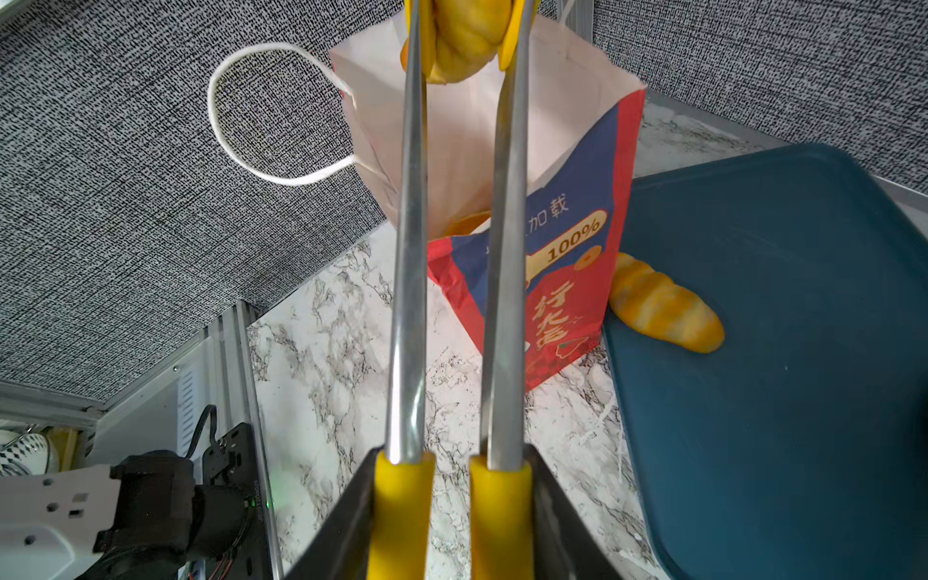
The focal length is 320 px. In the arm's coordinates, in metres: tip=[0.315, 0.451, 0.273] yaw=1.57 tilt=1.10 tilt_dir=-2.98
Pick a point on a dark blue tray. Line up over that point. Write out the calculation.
Dark blue tray: pixel (778, 429)
Where the gripper would land: (454, 466)
Offset right in the image ≈ 0.196 m
Offset up in the image ≈ 0.049 m
Image right, in the arm's axes = (cos(yaw), sin(yaw)) = (cos(1.57), sin(1.57)) = (0.001, 1.000)
Image up, in the arm's axes = (-sin(yaw), cos(yaw)) = (-1.000, 0.001)
Move = offset right · image right + offset up · image up = 0.196 · (0.001, 1.000) + 0.049 · (-1.000, 0.001) = (-0.049, 0.196) m
Goal = tip + move = (0.315, 0.451) + (-0.049, 0.196) = (0.266, 0.647) m
Distance to move = √((-0.049)² + 0.196²) = 0.202 m
Lined up before the move (within 0.02 m)? 0.202 ≥ 0.02, so no
